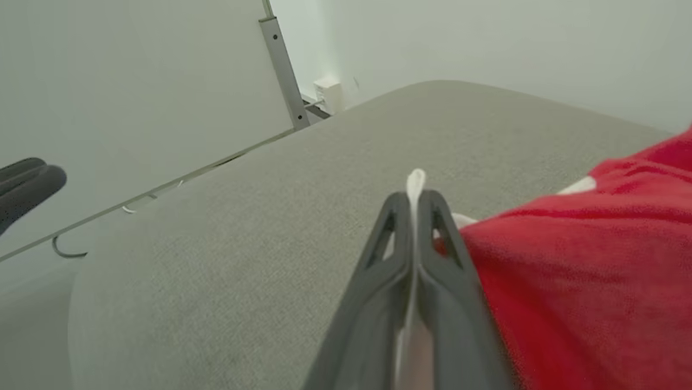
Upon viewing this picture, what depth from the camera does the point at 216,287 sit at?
34.6cm

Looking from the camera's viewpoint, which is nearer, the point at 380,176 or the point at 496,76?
the point at 380,176

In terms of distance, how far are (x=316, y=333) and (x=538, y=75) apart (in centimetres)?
55.4

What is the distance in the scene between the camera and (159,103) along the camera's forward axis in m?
1.019

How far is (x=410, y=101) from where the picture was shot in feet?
1.760

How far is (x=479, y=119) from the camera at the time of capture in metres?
0.424

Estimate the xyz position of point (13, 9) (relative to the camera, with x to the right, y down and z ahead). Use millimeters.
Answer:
(-592, -334, 855)

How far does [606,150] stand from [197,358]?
1.097 ft

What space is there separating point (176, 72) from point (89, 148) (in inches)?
9.38

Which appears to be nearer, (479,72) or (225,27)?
(479,72)

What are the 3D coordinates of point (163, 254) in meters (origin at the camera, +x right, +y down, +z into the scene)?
(-0.161, 0.053, 0.417)

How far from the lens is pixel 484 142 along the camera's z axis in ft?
1.245

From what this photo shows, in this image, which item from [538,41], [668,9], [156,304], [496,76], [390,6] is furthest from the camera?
[390,6]

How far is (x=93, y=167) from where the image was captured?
1.004 meters

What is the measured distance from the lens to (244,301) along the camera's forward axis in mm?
320

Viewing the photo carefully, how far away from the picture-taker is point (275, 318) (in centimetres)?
29.4

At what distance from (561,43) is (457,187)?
38.9 cm

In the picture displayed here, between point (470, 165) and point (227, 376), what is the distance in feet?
0.772

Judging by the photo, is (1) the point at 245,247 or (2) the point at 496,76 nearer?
(1) the point at 245,247

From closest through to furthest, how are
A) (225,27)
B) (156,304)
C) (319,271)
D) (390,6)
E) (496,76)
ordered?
(319,271), (156,304), (496,76), (390,6), (225,27)

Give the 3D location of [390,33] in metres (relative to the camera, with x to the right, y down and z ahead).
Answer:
(0.097, -0.353, 0.918)

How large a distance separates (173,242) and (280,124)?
76.6 centimetres

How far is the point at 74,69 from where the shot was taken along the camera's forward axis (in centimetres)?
93.2
